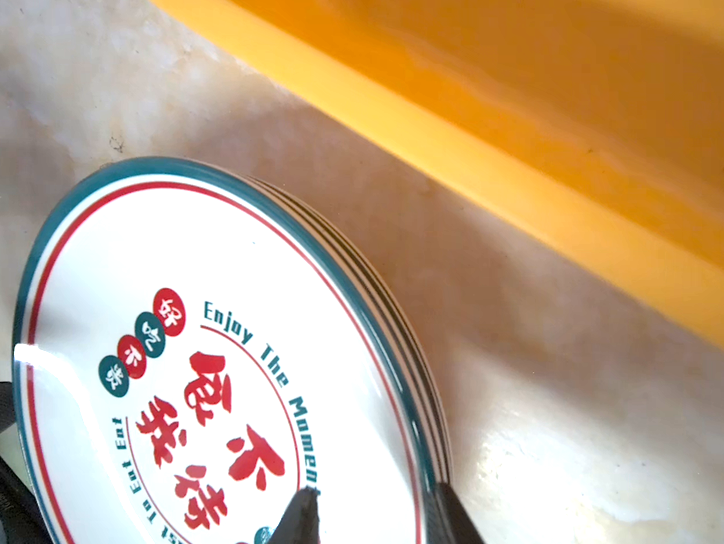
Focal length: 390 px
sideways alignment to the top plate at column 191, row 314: Left 7 centimetres.
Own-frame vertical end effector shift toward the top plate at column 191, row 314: Up.
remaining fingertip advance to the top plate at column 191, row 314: 7 centimetres.
